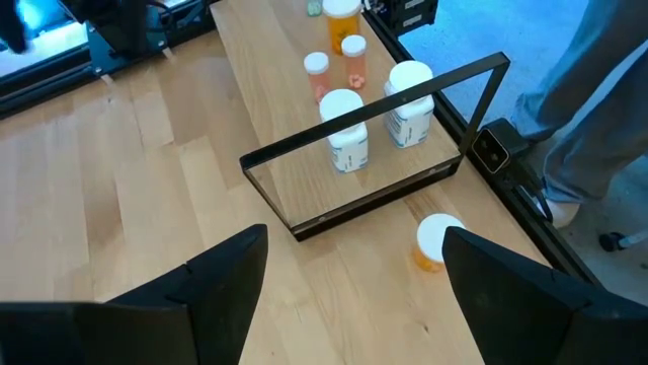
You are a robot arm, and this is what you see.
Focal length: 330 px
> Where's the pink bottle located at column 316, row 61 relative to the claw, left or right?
left
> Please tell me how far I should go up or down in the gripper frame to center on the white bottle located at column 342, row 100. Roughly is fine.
up 3 centimeters
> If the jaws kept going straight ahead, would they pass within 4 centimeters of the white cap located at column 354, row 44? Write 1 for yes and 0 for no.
0
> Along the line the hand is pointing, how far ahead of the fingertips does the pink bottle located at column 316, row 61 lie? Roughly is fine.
roughly 28 centimeters
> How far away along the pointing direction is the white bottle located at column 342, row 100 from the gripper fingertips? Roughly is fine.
roughly 21 centimeters
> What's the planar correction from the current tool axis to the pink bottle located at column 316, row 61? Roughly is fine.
left 2 centimeters, then up 6 centimeters
